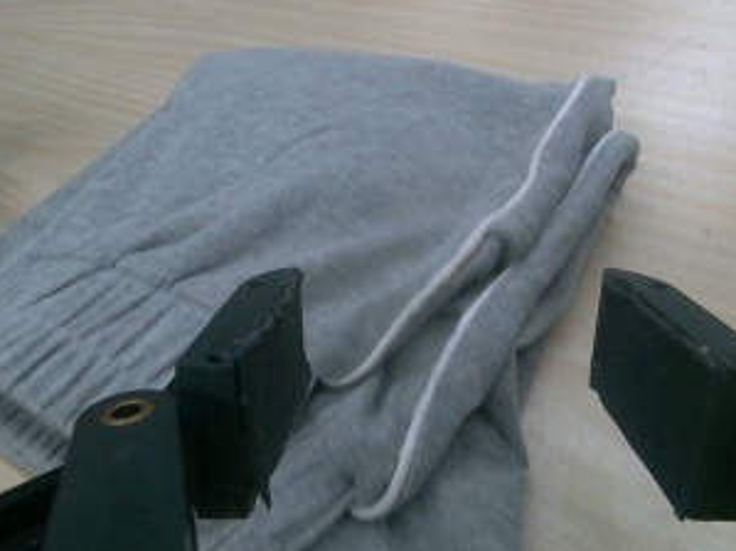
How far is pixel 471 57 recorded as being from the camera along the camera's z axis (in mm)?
245

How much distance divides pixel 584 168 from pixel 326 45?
17.0cm

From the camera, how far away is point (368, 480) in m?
0.133

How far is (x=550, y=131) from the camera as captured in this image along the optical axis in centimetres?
16.2

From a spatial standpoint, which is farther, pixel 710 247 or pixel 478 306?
pixel 710 247

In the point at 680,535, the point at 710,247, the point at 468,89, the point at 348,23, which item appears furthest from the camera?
the point at 348,23

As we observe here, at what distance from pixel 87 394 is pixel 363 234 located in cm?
9.5

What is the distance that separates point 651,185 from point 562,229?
0.184 feet

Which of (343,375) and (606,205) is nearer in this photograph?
(343,375)

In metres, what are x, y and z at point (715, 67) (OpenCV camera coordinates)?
(0.141, -0.084, 0.206)

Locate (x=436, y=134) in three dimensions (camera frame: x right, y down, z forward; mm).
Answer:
(24, -49, 182)

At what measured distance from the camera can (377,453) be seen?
13.4 cm

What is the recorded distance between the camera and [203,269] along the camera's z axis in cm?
17.8

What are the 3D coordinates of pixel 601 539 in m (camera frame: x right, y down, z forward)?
(0.058, 0.066, 0.129)

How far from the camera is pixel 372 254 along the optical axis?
159 mm

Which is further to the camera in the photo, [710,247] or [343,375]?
[710,247]

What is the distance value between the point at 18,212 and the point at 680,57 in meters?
0.305

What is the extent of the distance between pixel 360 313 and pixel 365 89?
0.098 m

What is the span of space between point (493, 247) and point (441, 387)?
0.137 ft

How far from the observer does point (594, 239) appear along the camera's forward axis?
0.557 ft

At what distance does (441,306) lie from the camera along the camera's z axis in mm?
149

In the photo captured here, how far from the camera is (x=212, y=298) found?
171 mm

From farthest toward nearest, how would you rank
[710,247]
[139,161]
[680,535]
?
[139,161] → [710,247] → [680,535]
